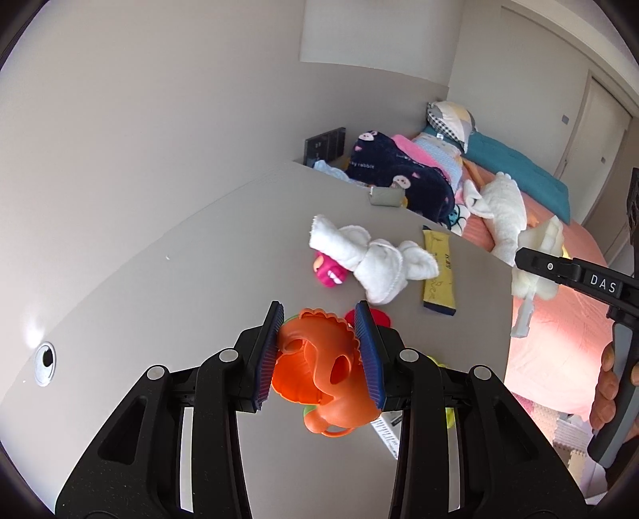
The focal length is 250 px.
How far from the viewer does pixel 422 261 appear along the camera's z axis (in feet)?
0.870

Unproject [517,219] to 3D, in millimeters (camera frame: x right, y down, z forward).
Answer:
(835, -145, 791)

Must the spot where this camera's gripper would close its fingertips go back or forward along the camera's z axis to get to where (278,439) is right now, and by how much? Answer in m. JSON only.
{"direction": "forward", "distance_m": 0.035}

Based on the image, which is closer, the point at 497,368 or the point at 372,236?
the point at 497,368

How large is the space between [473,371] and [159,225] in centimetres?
38.2

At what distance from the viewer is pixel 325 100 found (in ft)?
1.588

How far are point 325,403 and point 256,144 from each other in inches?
16.45

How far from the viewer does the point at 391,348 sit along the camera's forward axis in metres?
0.083

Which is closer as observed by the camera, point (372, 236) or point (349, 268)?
point (349, 268)

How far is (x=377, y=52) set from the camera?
1.777ft

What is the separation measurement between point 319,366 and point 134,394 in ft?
0.225

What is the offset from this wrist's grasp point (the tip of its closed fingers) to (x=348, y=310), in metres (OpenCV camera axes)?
(0.031, 0.028, 0.136)

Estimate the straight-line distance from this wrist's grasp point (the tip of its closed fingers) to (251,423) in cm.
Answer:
13.5

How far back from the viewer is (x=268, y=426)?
0.172 metres

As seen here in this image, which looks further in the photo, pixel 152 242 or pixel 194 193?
pixel 194 193

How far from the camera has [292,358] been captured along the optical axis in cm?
10.0

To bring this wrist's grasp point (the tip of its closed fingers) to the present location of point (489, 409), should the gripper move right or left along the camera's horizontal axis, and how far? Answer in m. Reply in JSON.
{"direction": "right", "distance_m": 0.049}

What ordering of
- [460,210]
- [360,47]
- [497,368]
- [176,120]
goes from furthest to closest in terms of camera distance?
[460,210] → [360,47] → [176,120] → [497,368]

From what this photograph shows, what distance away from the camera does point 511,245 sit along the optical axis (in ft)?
2.291

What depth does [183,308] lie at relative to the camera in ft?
0.793

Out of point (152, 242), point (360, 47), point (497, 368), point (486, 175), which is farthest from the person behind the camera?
point (486, 175)

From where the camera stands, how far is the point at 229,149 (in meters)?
0.351

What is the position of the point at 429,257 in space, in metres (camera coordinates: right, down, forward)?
(0.126, 0.004, 0.264)

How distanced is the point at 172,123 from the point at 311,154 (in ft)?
1.155

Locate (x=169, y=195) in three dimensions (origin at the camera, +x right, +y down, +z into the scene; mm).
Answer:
(-215, -84, 297)

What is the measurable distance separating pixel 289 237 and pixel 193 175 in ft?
0.570

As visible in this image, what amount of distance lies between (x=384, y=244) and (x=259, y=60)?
337mm
